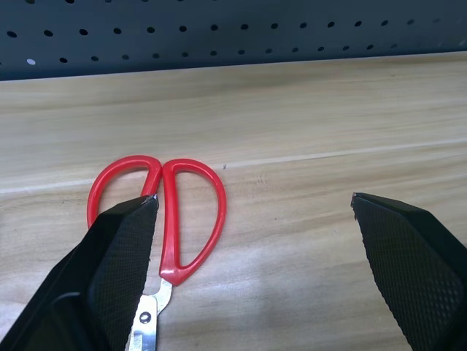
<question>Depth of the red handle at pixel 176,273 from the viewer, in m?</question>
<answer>Roughly 0.180 metres</answer>
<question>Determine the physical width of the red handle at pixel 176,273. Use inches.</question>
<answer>Roughly 1.6 inches</answer>
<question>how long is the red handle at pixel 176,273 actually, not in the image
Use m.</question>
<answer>Roughly 0.079 metres</answer>
